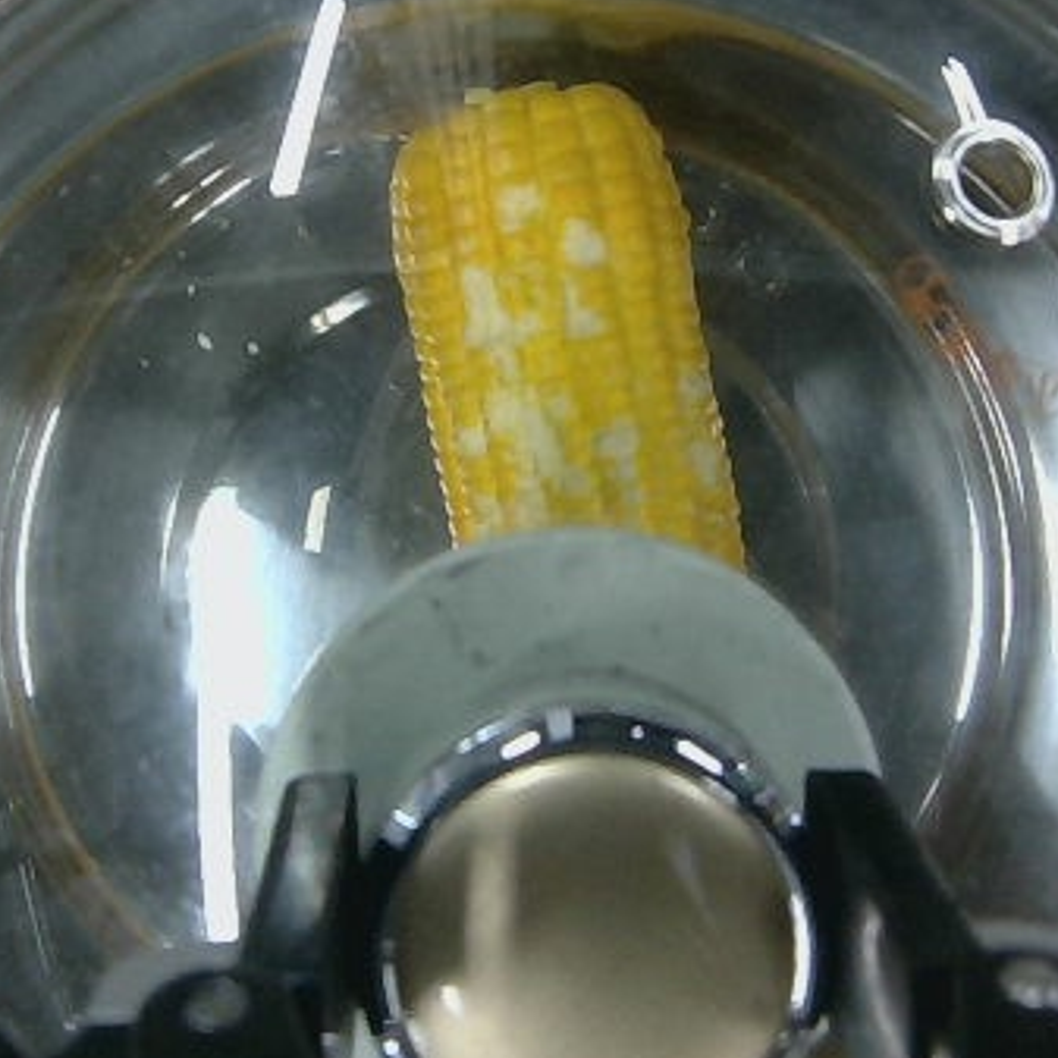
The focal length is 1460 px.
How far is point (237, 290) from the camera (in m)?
0.277
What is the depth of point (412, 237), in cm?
24.7
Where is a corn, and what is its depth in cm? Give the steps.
Pixel: (538, 208)
Edge pixels: (420, 363), (698, 314)
Apparent size = √((698 - 420)² + (363 - 314)²) = 282 px
True size ≈ 4.7 cm
Depth = focal length × true size / apparent size = 1460 × 4.7 / 282 = 24.3 cm
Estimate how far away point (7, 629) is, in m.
0.258
